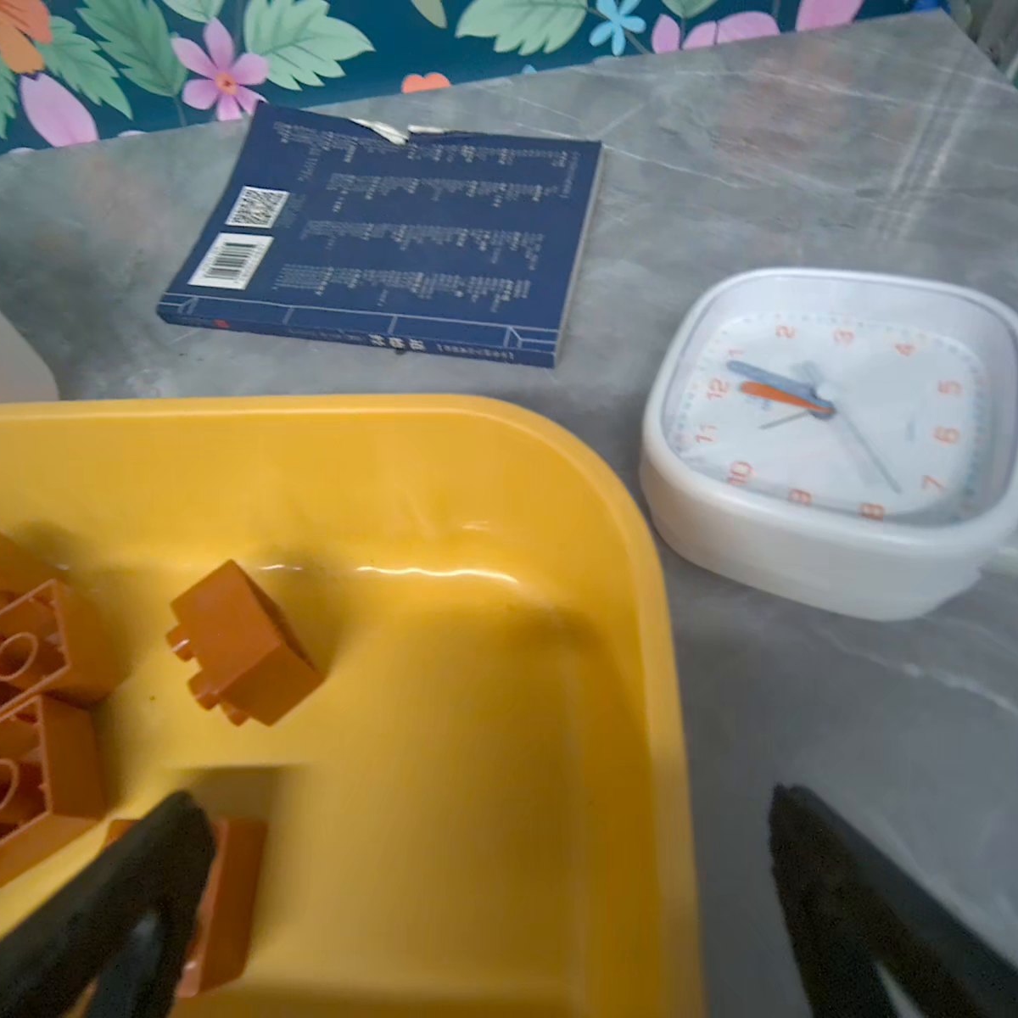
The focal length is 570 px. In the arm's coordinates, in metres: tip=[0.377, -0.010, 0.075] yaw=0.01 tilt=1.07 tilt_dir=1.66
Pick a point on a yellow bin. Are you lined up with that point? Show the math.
Yellow bin: at (427, 494)
Going straight down, the gripper lands at: (522, 857)
Offset right in the picture ≈ -0.020 m
Offset up in the picture ≈ 0.079 m
Picture right, in the arm's axes = (cos(yaw), sin(yaw)) = (cos(0.01), sin(0.01)) = (1.000, 0.010)
Picture up, in the arm's axes = (-sin(yaw), cos(yaw)) = (-0.010, 1.000)
Move = offset right × picture right + offset up × picture up = -0.020 × (1.000, 0.010) + 0.079 × (-0.010, 1.000) = (-0.021, 0.079) m
Target = tip + move = (0.377, -0.010) + (-0.021, 0.079) = (0.356, 0.069) m
Length of the move = √((-0.021)² + 0.079²) = 0.082 m
Lined up (within 0.02 m)? 0.082 ≥ 0.02, so no
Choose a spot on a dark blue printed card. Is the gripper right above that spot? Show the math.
Dark blue printed card: at (394, 237)
Going straight down, the gripper lands at: (522, 857)
Offset right in the picture ≈ -0.050 m
Offset up in the picture ≈ 0.235 m
Picture right, in the arm's axes = (cos(yaw), sin(yaw)) = (cos(0.01), sin(0.01)) = (1.000, 0.010)
Picture up, in the arm's axes = (-sin(yaw), cos(yaw)) = (-0.010, 1.000)
Move = offset right × picture right + offset up × picture up = -0.050 × (1.000, 0.010) + 0.235 × (-0.010, 1.000) = (-0.052, 0.234) m
Target = tip + move = (0.377, -0.010) + (-0.052, 0.234) = (0.325, 0.224) m
Length of the move = √((-0.052)² + 0.234²) = 0.240 m
Lined up (within 0.02 m)? 0.240 ≥ 0.02, so no
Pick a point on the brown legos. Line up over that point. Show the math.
Brown legos: at (242, 646)
Going straight down, the gripper lands at: (522, 857)
Offset right in the picture ≈ -0.069 m
Offset up in the picture ≈ 0.042 m
Picture right, in the arm's axes = (cos(yaw), sin(yaw)) = (cos(0.01), sin(0.01)) = (1.000, 0.010)
Picture up, in the arm's axes = (-sin(yaw), cos(yaw)) = (-0.010, 1.000)
Move = offset right × picture right + offset up × picture up = -0.069 × (1.000, 0.010) + 0.042 × (-0.010, 1.000) = (-0.069, 0.041) m
Target = tip + move = (0.377, -0.010) + (-0.069, 0.041) = (0.308, 0.031) m
Length of the move = √((-0.069)² + 0.041²) = 0.080 m
Lined up already (within 0.02 m)? 0.080 ≥ 0.02, so no
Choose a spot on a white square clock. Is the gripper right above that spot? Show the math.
White square clock: at (844, 422)
Going straight down, the gripper lands at: (522, 857)
Offset right in the picture ≈ 0.091 m
Offset up in the picture ≈ 0.090 m
Picture right, in the arm's axes = (cos(yaw), sin(yaw)) = (cos(0.01), sin(0.01)) = (1.000, 0.010)
Picture up, in the arm's axes = (-sin(yaw), cos(yaw)) = (-0.010, 1.000)
Move = offset right × picture right + offset up × picture up = 0.091 × (1.000, 0.010) + 0.090 × (-0.010, 1.000) = (0.090, 0.091) m
Target = tip + move = (0.377, -0.010) + (0.090, 0.091) = (0.467, 0.081) m
Length of the move = √(0.090² + 0.091²) = 0.128 m
Lined up (within 0.02 m)? 0.128 ≥ 0.02, so no
